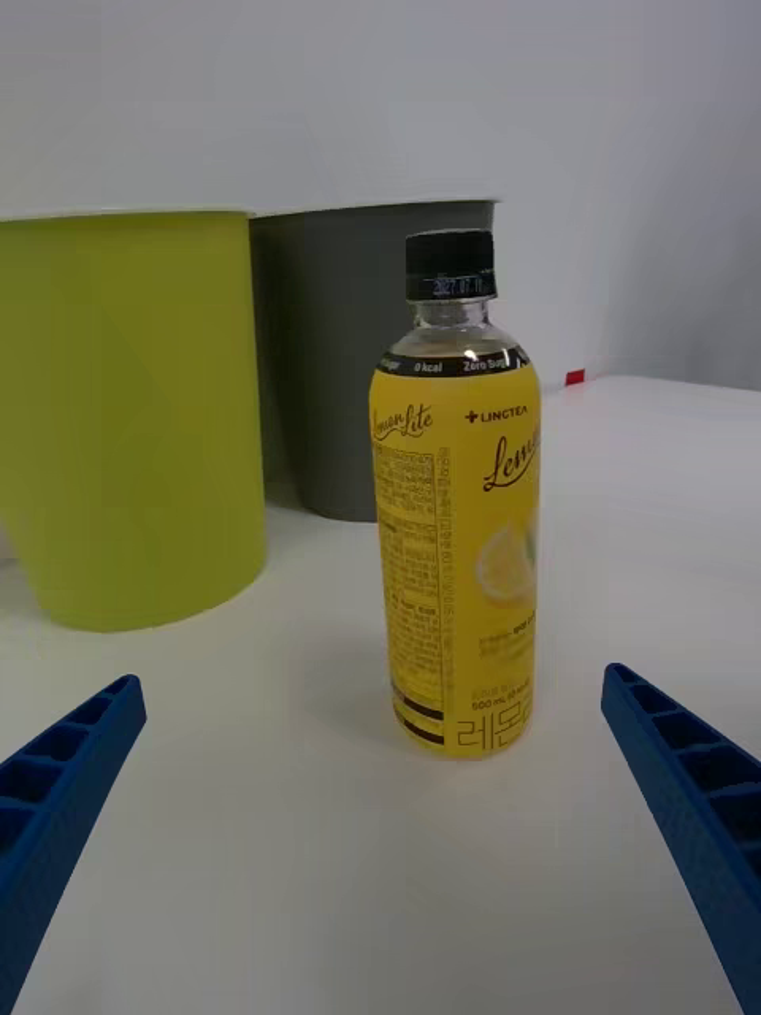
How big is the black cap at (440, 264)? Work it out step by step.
Physical size ≈ 2.8 cm
Edges: (407, 266), (492, 263)
Apparent size = √((492 - 407)² + (266 - 263)²) = 85 px
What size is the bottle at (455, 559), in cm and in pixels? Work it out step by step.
Physical size ≈ 20.3 cm
Edges: (455, 230), (455, 755)
Apparent size = 755 - 230 = 525 px
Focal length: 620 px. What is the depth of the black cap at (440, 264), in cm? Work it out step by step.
Distance from the camera = focal length · physical size / apparent size = 620 · 2.8 / 85 = 20.4 cm
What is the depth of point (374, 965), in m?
0.19
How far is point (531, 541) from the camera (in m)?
0.24
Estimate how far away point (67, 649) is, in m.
0.36
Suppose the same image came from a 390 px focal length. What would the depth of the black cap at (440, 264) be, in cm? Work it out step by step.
Distance from the camera = focal length · physical size / apparent size = 390 · 2.8 / 85 = 12.8 cm
